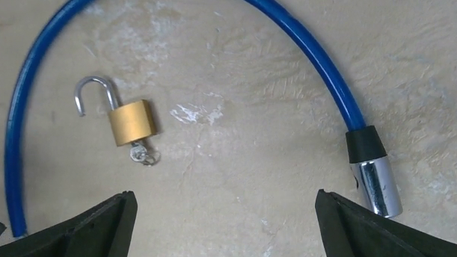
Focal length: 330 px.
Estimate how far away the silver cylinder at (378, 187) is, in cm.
20.4
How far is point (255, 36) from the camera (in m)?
0.249
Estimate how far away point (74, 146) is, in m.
0.306
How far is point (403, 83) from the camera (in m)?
0.222
